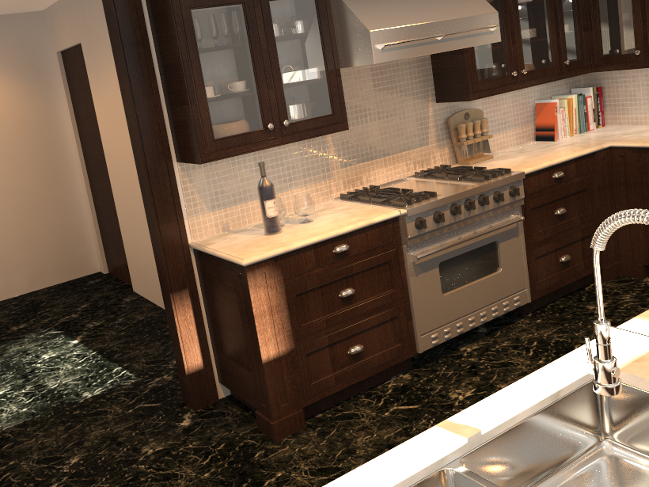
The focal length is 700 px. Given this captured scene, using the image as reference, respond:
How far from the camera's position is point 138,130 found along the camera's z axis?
3451 millimetres

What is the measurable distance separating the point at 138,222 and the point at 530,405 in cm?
438

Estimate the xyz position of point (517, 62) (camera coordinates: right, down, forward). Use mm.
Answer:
(1241, -1169, 4475)

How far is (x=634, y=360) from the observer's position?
177cm

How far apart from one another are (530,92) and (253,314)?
9.49 feet

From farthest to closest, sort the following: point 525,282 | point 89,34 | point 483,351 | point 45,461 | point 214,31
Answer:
point 89,34
point 525,282
point 483,351
point 45,461
point 214,31

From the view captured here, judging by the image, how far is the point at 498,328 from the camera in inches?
169

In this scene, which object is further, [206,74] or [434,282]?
[434,282]

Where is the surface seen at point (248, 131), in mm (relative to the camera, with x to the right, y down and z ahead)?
(-384, -561, 3471)

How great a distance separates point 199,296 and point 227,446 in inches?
31.2

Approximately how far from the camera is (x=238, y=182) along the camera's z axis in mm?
3806

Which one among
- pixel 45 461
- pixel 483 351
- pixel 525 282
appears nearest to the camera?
pixel 45 461

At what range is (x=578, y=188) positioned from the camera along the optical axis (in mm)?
4495

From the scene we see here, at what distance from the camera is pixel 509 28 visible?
440 centimetres

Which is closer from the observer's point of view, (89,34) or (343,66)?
(343,66)

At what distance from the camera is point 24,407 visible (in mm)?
4201

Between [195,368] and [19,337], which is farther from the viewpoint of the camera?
[19,337]

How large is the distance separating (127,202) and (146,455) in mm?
2679

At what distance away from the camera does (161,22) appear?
10.8 feet

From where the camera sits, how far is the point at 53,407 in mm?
4140

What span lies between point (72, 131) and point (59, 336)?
2.19 m

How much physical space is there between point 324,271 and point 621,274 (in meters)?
2.41

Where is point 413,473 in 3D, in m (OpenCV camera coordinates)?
(0.18, 0.47, 1.48)
